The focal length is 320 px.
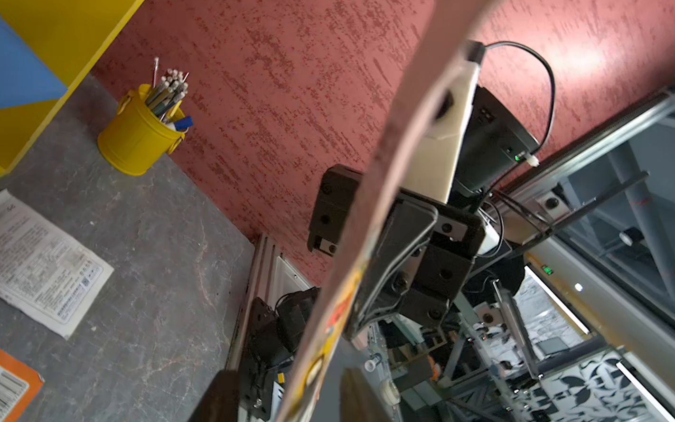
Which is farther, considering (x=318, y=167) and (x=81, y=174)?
(x=318, y=167)

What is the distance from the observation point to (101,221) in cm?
40.5

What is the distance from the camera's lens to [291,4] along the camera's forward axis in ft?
1.96

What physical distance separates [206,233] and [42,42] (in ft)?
1.28

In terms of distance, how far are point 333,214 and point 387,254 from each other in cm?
6.4

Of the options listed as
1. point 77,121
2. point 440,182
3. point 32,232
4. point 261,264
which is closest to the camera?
point 440,182

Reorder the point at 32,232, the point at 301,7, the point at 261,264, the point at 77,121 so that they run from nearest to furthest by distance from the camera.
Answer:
the point at 32,232 < the point at 77,121 < the point at 301,7 < the point at 261,264

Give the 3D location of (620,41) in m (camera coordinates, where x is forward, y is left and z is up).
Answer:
(0.700, -0.535, 0.307)

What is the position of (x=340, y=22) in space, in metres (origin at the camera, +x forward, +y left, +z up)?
(0.620, -0.001, 0.344)

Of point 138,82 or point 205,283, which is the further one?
point 138,82

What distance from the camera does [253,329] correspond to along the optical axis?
550mm

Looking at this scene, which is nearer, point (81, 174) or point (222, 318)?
point (81, 174)

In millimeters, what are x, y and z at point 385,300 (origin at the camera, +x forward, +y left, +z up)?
(197, -27, -49)

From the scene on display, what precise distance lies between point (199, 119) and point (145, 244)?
1.045 feet

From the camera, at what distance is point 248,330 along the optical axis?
0.54 meters

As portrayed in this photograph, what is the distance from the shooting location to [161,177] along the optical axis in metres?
0.57

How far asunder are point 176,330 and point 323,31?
0.56m

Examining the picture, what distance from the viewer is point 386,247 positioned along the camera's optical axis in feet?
0.55

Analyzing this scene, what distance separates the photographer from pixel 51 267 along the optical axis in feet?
1.03

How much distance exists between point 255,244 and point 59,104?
0.54m

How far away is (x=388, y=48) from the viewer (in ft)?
2.14

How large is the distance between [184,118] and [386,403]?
0.80 meters

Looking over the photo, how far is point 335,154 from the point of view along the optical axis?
0.74 meters
